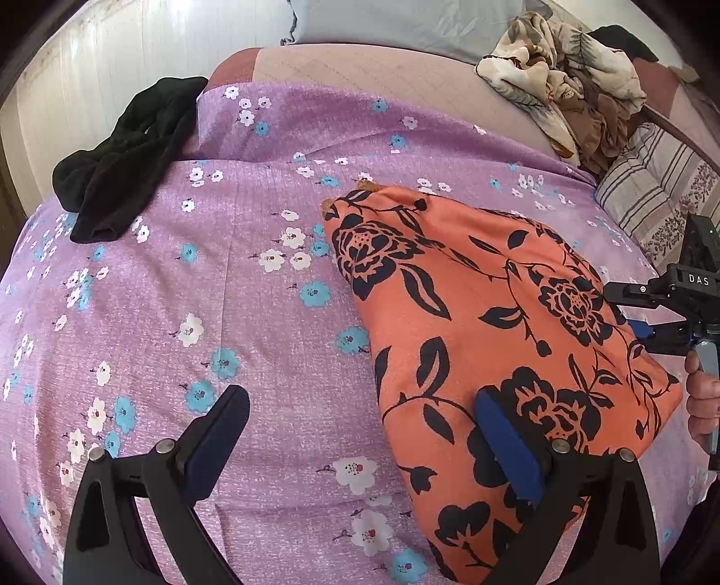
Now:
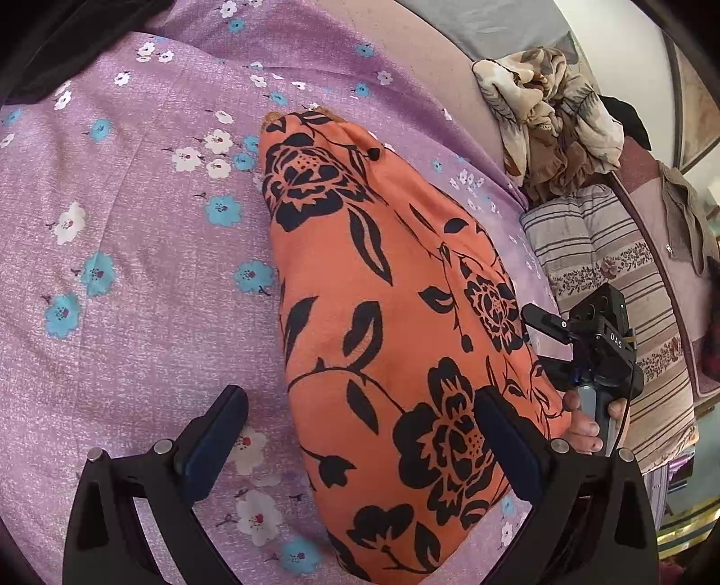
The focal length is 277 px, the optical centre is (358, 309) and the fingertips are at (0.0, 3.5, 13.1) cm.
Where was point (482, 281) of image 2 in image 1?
[555, 282]
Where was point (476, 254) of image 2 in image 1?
[546, 257]
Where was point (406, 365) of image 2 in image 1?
[475, 383]
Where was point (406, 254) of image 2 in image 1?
[461, 288]
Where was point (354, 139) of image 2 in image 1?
[397, 200]
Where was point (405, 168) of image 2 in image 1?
[451, 206]
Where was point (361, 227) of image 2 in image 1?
[414, 280]
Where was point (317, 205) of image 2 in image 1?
[377, 273]
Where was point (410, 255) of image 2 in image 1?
[465, 287]
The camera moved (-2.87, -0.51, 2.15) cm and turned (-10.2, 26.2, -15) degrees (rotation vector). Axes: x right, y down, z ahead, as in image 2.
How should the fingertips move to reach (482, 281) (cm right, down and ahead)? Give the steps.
Same point in image 1: (555, 282)
Lens distortion: too large to triangulate
Estimated depth ≈ 19.4 cm
Right of the camera ≈ 9.3 cm
Down from the camera ≈ -2.1 cm
Offset = (right, down, depth) − fingertips = (9.3, -2.1, 19.4) − (0.0, 3.5, 13.1) = (9.3, -5.6, 6.3) cm
Would the fingertips close on that exact spot? no
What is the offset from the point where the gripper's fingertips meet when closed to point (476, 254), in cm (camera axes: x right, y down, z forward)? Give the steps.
Same point in image 1: (546, 257)
Lens distortion: too large to triangulate
Estimated depth ≈ 21.2 cm
Right of the camera ≈ 9.8 cm
Down from the camera ≈ -4.6 cm
Offset = (right, down, depth) − fingertips = (9.8, -4.6, 21.2) − (0.0, 3.5, 13.1) = (9.8, -8.1, 8.1) cm
Would the fingertips close on that exact spot? no
